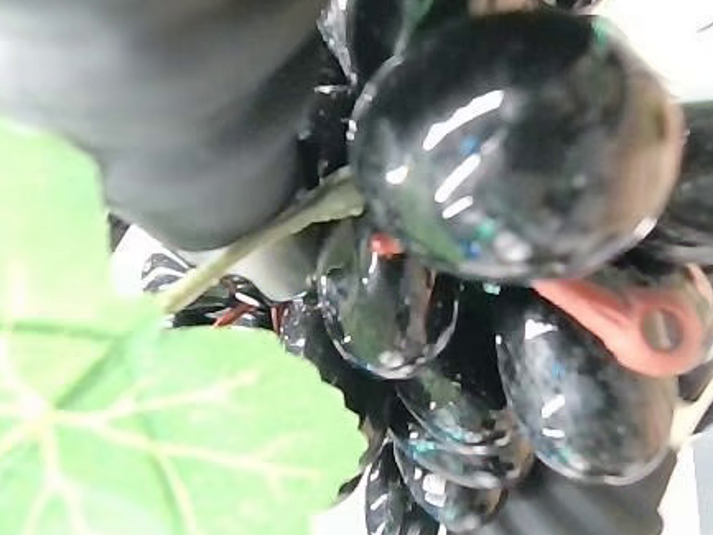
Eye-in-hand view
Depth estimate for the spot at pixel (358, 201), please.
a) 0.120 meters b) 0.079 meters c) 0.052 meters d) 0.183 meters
b
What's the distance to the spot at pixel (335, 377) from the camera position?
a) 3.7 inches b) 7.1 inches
a
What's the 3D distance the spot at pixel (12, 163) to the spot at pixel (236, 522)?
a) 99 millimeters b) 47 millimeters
b
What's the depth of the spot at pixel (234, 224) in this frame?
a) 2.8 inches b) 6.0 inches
a
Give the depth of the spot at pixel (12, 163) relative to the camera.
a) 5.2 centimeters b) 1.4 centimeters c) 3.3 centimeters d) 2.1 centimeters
a
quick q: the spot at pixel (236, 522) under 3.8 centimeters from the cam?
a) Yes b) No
b
